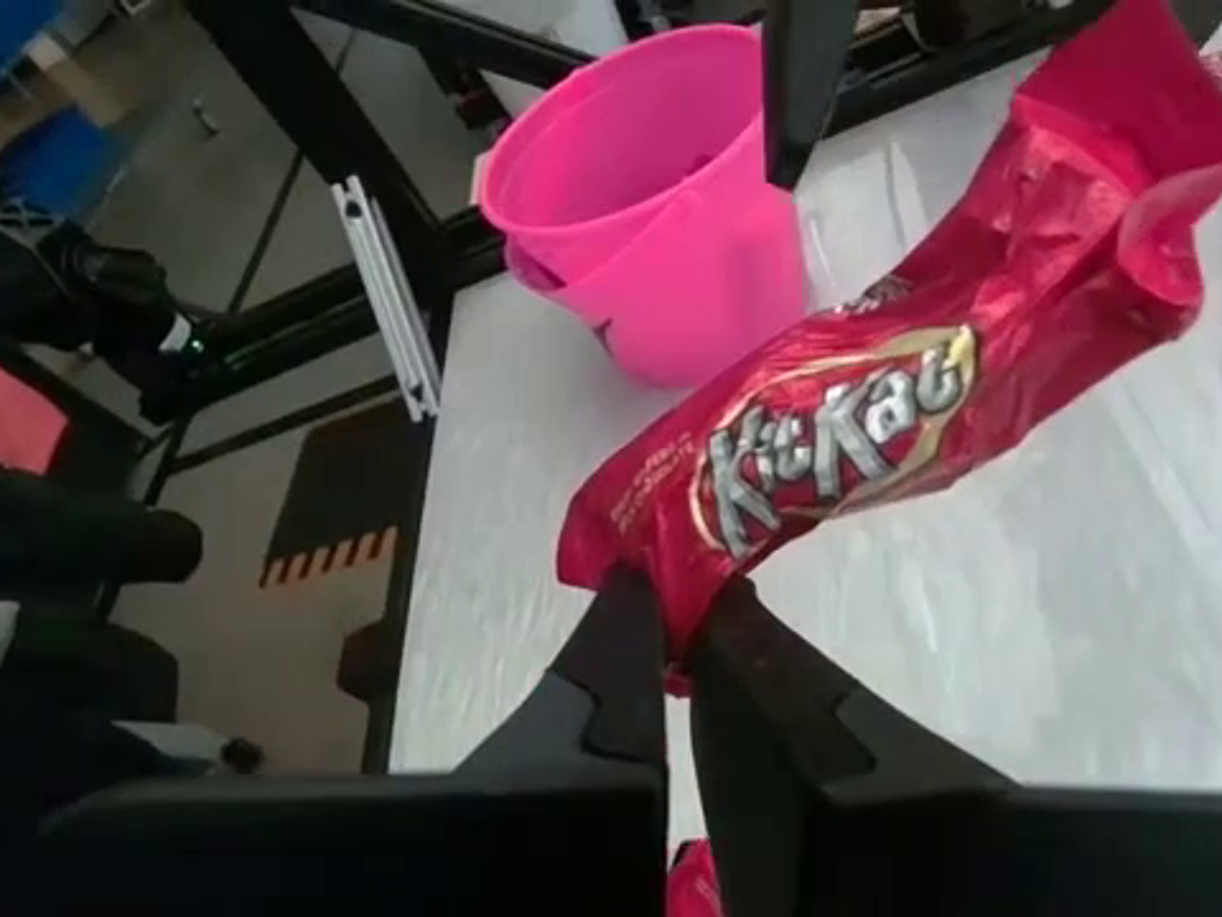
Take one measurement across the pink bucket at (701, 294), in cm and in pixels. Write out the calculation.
Actual span: about 16.8 cm
Edge pixels: (606, 58), (675, 387)
Span in pixels = sqrt((675 - 606)^2 + (387 - 58)^2) = 336 px
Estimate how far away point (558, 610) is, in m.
0.37
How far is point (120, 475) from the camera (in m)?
2.42
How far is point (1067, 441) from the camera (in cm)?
31.4
